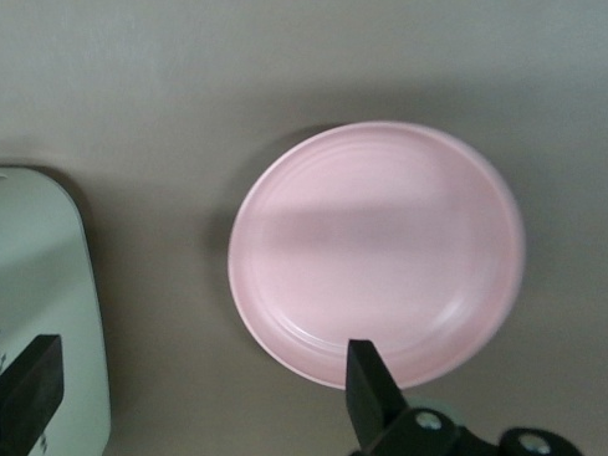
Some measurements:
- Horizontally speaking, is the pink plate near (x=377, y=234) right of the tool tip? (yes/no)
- yes
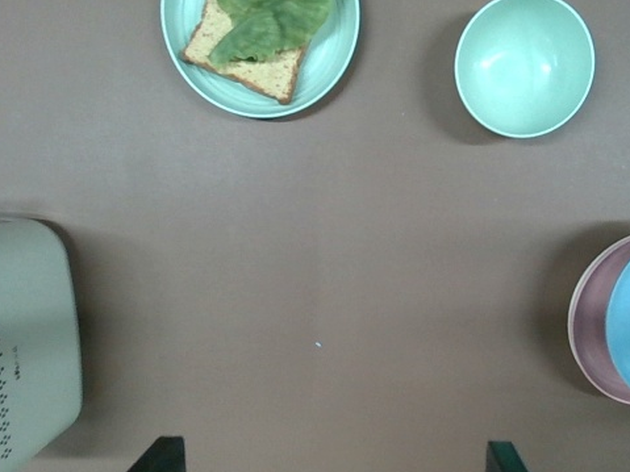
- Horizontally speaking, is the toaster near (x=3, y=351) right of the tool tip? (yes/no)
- no
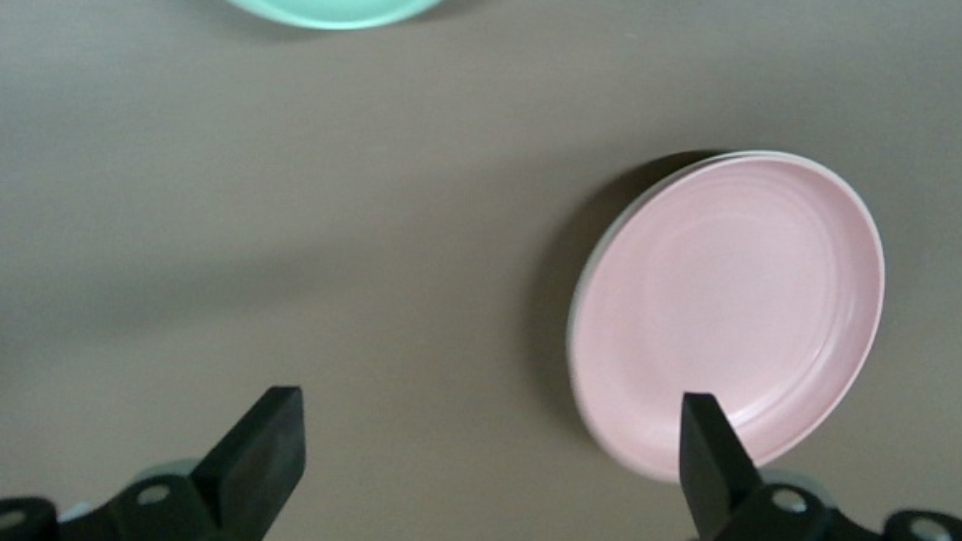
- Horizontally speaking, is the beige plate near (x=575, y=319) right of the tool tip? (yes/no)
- yes
